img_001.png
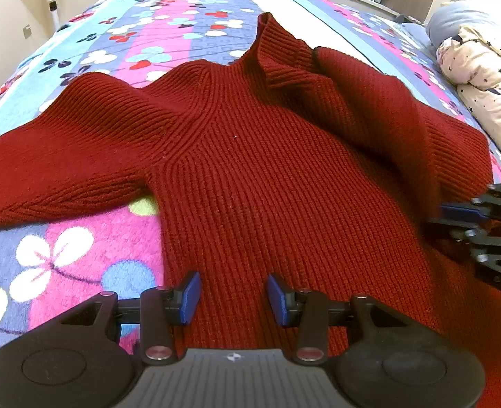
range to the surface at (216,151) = 8.4 inches
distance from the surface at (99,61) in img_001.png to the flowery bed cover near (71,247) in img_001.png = 13.7 inches
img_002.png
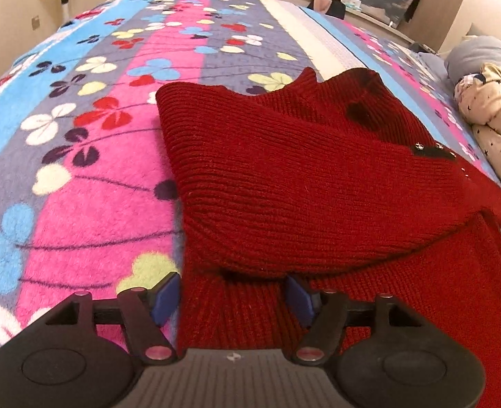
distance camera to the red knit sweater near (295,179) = 7.4 inches
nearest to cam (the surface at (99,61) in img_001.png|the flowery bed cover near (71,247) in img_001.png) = The flowery bed cover near (71,247) in img_001.png
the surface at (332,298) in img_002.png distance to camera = 3.7 inches
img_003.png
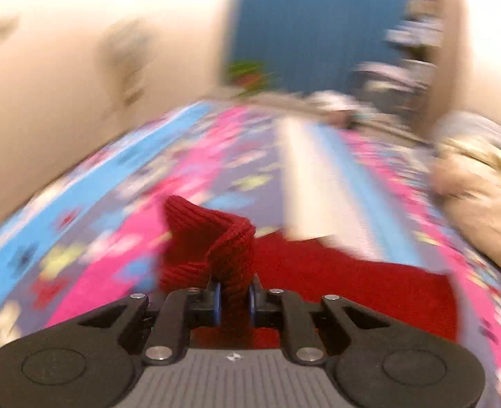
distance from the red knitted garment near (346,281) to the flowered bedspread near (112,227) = 16.4 inches
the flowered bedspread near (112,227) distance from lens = 16.4 inches
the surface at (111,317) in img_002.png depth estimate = 3.1 inches
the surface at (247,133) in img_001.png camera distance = 9.1 inches
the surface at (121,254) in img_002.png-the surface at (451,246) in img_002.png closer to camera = The surface at (121,254) in img_002.png
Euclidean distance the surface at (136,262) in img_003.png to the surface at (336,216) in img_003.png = 17.3 inches
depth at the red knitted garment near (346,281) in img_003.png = 14.9 inches
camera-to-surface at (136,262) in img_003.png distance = 14.1 inches
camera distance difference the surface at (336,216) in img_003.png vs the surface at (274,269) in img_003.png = 7.7 inches
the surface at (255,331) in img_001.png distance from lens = 5.3 inches
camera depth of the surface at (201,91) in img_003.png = 78.1 inches
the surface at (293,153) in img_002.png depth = 8.0 inches
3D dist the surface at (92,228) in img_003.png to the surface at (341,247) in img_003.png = 18.6 inches
